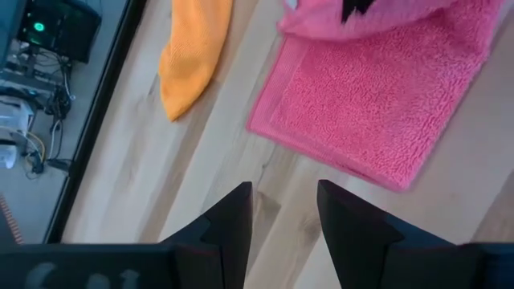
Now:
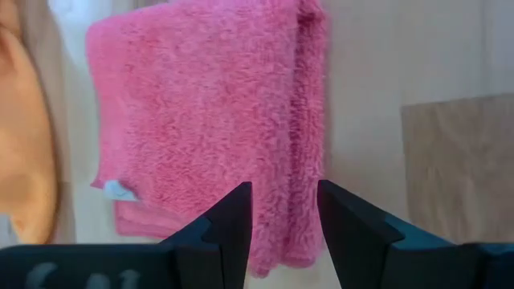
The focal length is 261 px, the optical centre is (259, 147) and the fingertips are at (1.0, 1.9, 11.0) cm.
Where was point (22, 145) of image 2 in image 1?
[207, 41]
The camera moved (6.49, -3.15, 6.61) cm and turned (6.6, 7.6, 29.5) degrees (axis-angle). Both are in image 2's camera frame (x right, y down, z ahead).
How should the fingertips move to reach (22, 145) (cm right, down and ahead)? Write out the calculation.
In image 1: (207, 41)
Lens distortion: small
Without the rotation = (207, 41) rotated by (-6.6, -7.6, -29.5) degrees = (134, 117)
Shift in x = 134 − 22 = 112 px
Pixels from centre = 134 − 259 = -125 px
Depth = (focal length × move right − pixels from centre × move ahead) / shift = (261 × 6.49 − (-125) × 6.61) / 112 = (1693.89 − (-826.25)) / 112 = 2520.14 / 112 = 22.5 cm
Right of the camera ≈ -20.7 cm
Down from the camera ≈ -0.1 cm
From the fingertips = (right, down, depth) − fingertips = (-20.7, -0.1, 22.5) − (1.0, 1.9, 11.0) = (-21.7, -2.0, 11.5) cm
Between the fingers? no
